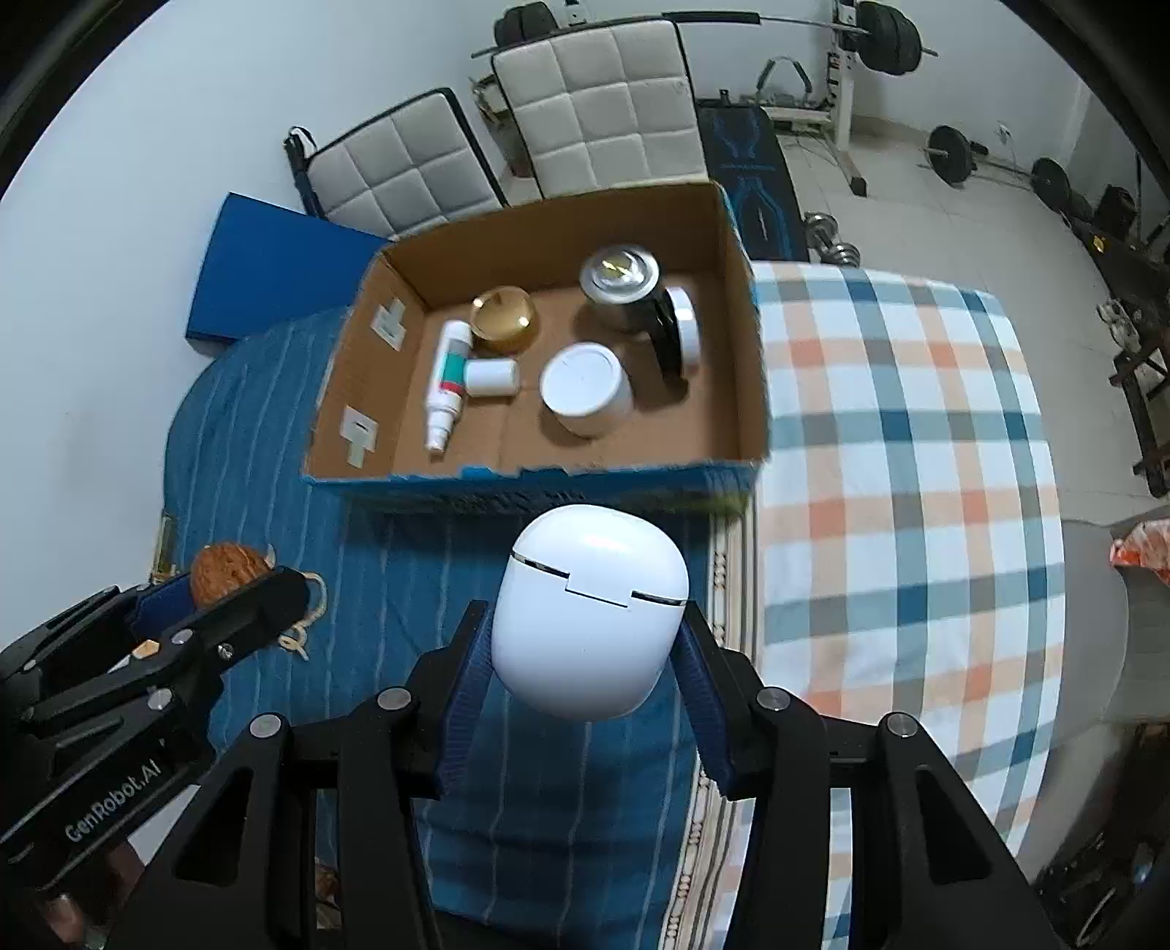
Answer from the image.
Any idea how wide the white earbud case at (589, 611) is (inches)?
1.7 inches
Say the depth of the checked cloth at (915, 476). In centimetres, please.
28.4 centimetres
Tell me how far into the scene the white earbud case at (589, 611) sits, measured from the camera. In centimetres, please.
10.0 centimetres
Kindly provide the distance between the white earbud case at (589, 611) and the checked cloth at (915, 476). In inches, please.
12.7 inches
